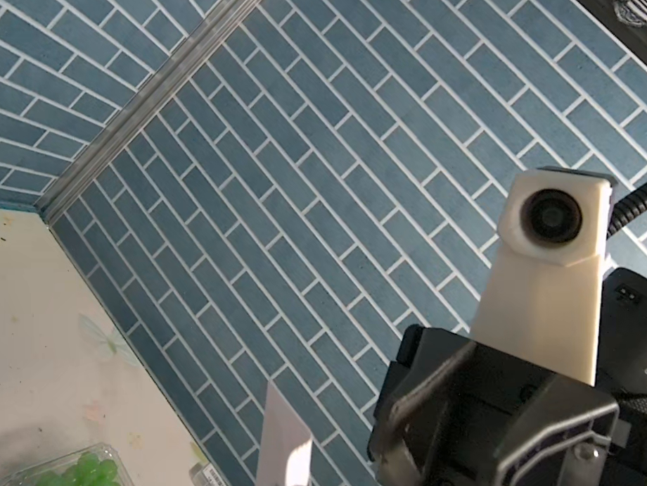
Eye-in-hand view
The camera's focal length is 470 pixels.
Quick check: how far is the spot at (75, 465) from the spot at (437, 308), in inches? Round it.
19 in.

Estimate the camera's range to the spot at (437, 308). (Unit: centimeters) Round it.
69 cm.

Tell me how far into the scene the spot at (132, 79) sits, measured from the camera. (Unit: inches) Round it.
28 in.

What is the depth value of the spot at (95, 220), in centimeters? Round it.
78 cm.

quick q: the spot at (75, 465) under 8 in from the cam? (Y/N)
N.

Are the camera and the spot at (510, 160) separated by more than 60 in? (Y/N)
N.

